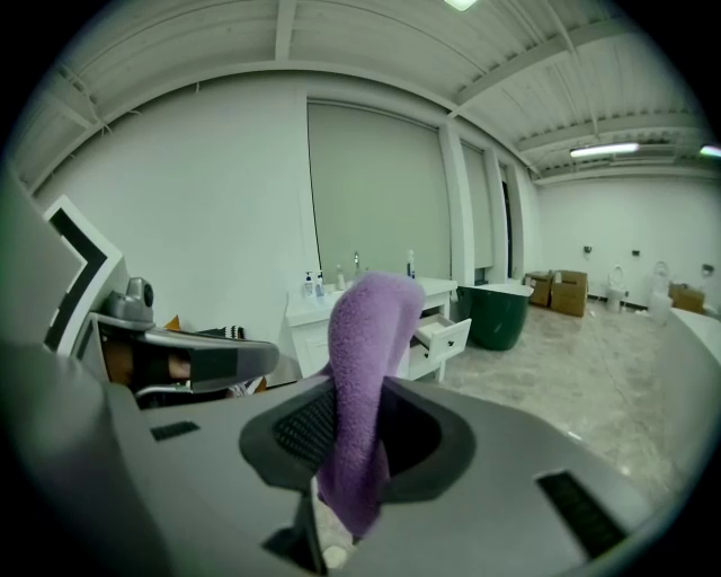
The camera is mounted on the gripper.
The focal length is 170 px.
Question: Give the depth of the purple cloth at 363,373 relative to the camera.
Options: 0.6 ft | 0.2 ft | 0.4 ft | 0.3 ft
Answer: 0.3 ft

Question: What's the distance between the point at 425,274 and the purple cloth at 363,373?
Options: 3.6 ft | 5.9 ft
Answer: 5.9 ft

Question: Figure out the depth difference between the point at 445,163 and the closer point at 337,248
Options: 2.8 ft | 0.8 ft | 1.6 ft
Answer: 0.8 ft

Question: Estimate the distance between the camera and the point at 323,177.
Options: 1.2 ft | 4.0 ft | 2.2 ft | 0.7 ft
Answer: 4.0 ft

